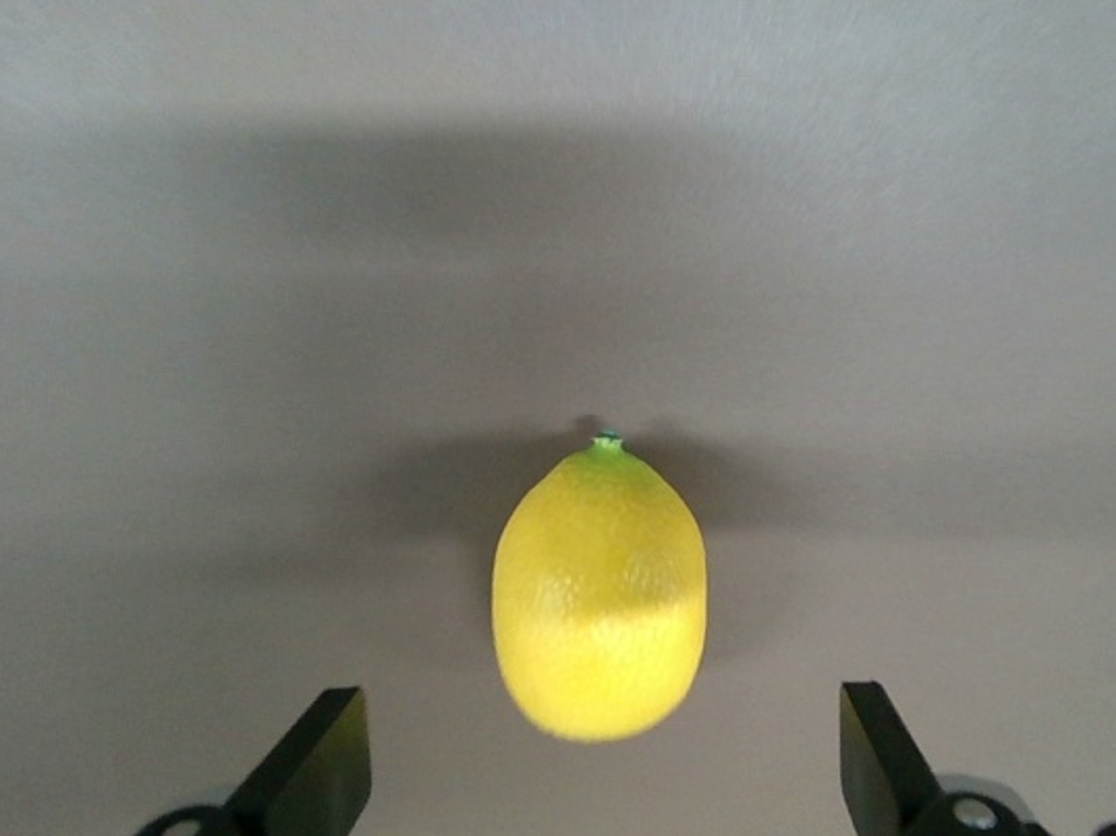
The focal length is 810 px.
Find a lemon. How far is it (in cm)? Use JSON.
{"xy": [600, 586], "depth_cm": 20.3}
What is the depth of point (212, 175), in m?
0.221
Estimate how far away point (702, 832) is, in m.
0.298
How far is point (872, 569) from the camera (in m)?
0.263
